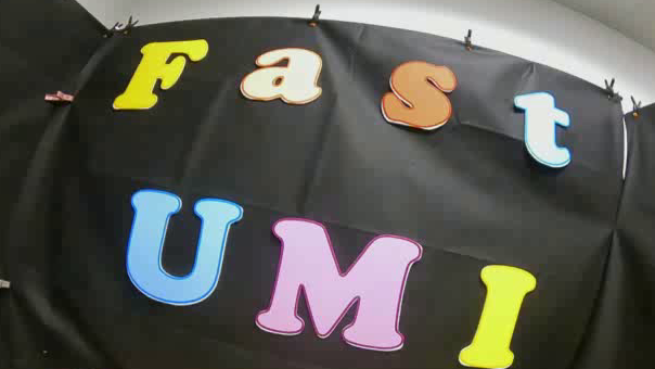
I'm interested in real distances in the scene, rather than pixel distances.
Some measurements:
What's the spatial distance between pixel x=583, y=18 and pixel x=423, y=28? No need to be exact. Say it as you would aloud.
eighty-six centimetres
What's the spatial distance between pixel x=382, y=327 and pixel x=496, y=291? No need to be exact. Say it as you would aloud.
thirty centimetres
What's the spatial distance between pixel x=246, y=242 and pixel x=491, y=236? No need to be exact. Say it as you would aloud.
fifty-nine centimetres
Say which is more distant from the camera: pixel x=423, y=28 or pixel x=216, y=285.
pixel x=423, y=28
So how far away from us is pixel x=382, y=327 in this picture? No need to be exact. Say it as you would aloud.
seventy-four centimetres
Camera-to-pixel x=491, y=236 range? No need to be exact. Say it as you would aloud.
seventy-nine centimetres
